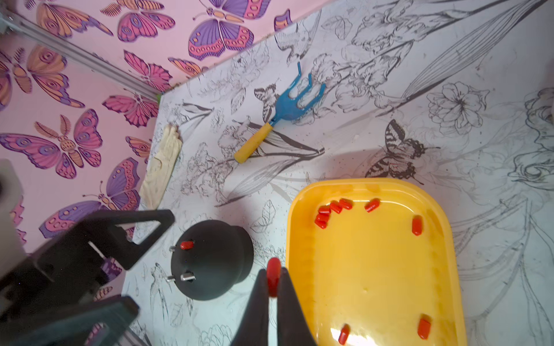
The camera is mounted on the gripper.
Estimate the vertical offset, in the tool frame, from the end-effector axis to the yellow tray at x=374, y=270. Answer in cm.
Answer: It's 13.1 cm down in the gripper's frame.
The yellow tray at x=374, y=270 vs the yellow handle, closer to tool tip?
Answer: The yellow tray sits closer.
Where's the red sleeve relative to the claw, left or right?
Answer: Left, no doubt.
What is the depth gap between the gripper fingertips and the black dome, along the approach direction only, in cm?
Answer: It's 13.7 cm.
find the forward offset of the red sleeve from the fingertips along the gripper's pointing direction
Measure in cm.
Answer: About 14.8 cm along the axis.
